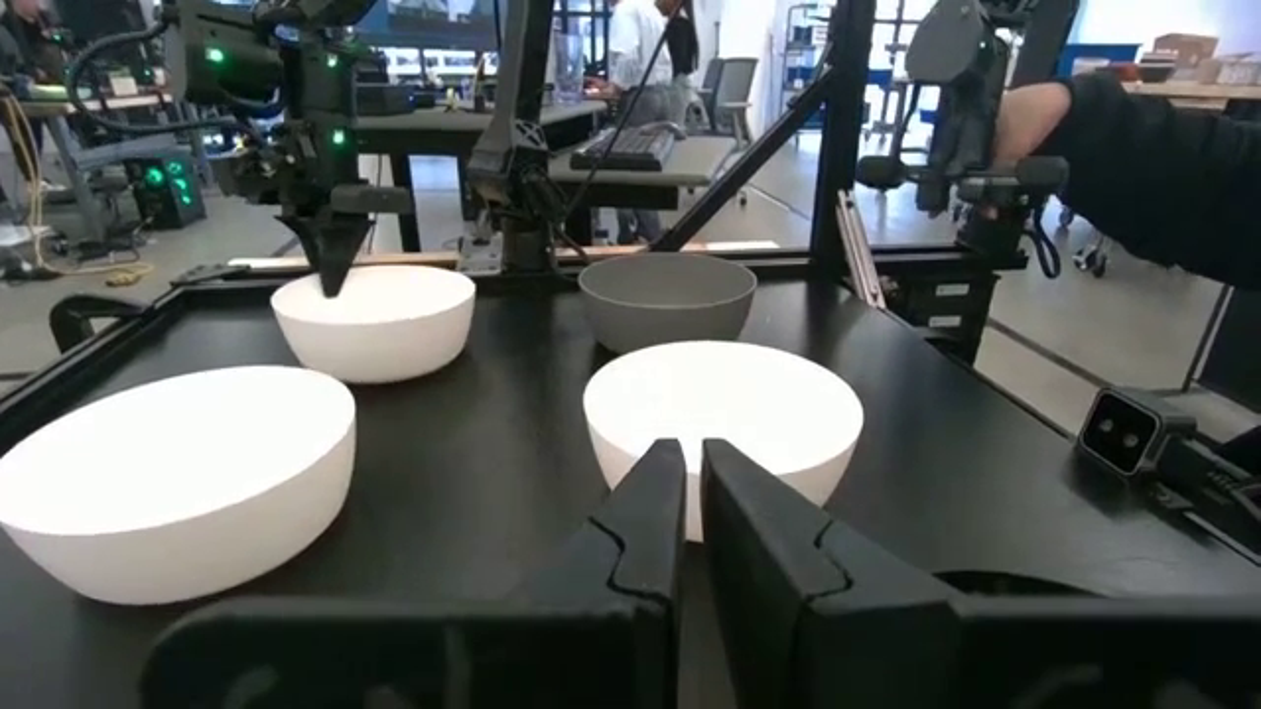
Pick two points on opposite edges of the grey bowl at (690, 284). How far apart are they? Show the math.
Real size ≈ 15.2 cm
Edges: (587, 309), (755, 288)
Size in pixels = sqrt((755 - 587)^2 + (309 - 288)^2) = 169 px
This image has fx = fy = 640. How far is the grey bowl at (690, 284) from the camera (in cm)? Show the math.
Depth = focal length * real size / size in pixels = 640 * 15.2 / 169 = 57.6 cm
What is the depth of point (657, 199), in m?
1.093
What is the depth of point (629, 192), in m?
1.088
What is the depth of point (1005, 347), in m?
2.610
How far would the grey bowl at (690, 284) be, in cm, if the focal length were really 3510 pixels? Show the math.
Depth = focal length * real size / size in pixels = 3510 * 15.2 / 169 = 315.7 cm
